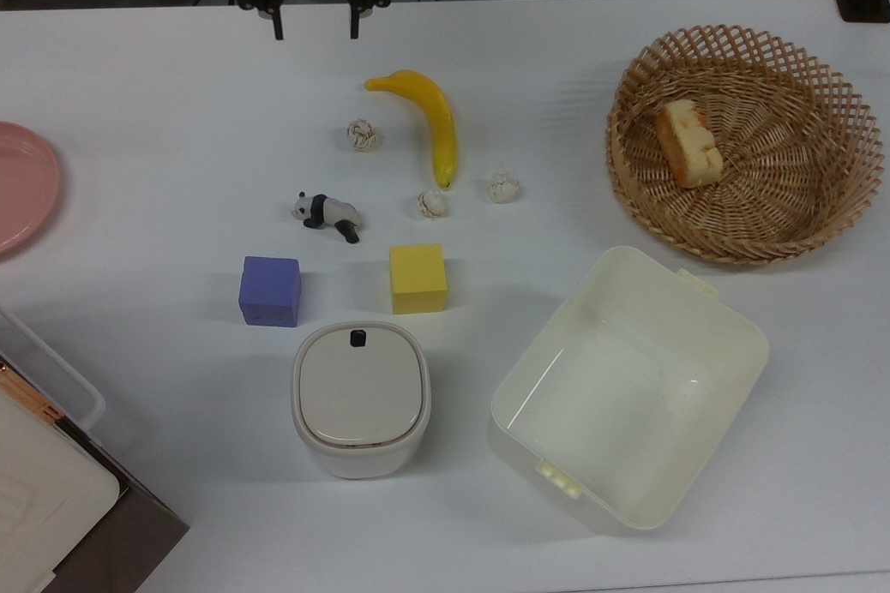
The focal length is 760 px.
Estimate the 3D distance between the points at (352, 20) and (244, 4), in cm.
9.4
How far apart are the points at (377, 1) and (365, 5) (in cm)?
1.2
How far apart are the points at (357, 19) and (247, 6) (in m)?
0.10
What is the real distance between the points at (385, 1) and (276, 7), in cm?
9.2
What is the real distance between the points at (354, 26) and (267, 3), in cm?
8.1
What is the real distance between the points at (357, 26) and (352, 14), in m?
0.02
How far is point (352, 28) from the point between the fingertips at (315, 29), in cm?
3.7
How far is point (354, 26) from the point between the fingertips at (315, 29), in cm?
4.0
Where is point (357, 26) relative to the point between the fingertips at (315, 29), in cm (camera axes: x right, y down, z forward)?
3.9, 0.1, -1.0
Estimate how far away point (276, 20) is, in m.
0.66
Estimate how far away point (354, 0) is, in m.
0.64
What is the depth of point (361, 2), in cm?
64.6
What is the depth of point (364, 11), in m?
0.66
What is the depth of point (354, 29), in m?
0.68
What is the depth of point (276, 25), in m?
0.67
